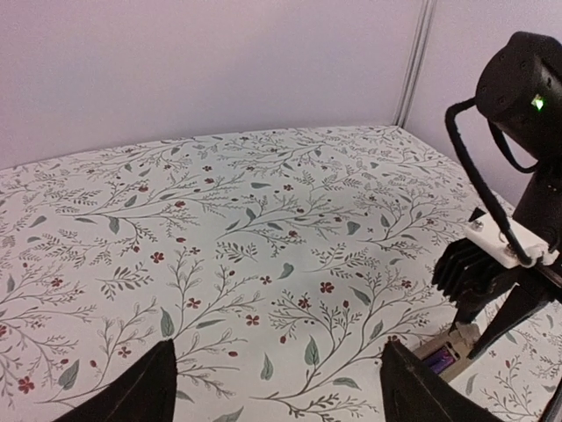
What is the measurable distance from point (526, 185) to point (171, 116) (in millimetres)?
821

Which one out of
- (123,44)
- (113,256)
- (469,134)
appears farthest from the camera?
(469,134)

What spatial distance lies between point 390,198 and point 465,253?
38.0cm

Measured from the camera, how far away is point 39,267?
11.01 inches

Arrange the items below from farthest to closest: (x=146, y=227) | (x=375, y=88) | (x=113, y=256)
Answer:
(x=375, y=88) > (x=146, y=227) > (x=113, y=256)

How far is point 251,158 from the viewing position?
546 millimetres

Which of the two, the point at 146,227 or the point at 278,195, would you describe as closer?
the point at 146,227

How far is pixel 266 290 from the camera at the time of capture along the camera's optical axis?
1.023 ft

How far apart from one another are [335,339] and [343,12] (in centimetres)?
67.2

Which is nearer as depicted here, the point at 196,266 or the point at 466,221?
the point at 196,266

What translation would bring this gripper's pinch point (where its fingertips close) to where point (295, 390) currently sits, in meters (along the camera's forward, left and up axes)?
(0.131, -0.014, -0.106)

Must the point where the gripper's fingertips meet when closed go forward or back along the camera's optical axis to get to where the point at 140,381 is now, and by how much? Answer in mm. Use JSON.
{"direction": "back", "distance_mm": 28}

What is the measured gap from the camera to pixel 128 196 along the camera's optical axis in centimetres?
41.1

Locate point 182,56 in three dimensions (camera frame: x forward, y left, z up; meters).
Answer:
(0.507, 0.185, 0.288)

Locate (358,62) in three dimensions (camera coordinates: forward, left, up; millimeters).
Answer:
(693, -206, 370)

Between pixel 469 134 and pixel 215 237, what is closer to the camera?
pixel 215 237

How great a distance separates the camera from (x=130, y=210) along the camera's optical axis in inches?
15.22

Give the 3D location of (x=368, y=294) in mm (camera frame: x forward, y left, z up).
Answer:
(321, -102, -99)

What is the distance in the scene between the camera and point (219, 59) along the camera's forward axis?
1.782 ft

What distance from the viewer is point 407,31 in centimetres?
69.6

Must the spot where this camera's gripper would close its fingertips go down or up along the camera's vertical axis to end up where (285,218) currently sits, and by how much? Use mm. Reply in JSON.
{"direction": "up", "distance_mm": 36}

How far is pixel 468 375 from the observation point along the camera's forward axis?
236 mm

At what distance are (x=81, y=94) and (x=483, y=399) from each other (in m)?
0.744

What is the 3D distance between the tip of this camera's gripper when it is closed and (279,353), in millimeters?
180

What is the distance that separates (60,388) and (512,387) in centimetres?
45.3

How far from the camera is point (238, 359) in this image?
244 mm

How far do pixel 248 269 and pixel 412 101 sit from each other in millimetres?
777
